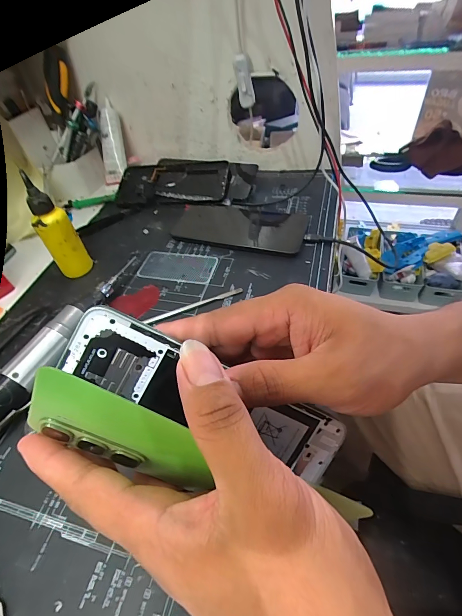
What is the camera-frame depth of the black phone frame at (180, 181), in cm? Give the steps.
Edge pixels: (119, 185), (230, 179)
Physical size across the line of sight: about 16.3 cm
Size in the image = sqrt((230 - 119)^2 + (185 - 179)^2) = 111 px
Focal length: about 330 px
Depth = focal length * physical size / size in the image = 330 * 16.3 / 111 = 48.5 cm
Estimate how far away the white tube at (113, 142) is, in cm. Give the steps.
Edge pixels: (105, 98), (117, 185)
Physical size across the line of sight: about 13.3 cm
Size in the image = sqrt((117 - 105)^2 + (185 - 98)^2) = 88 px
Depth = focal length * physical size / size in the image = 330 * 13.3 / 88 = 49.9 cm
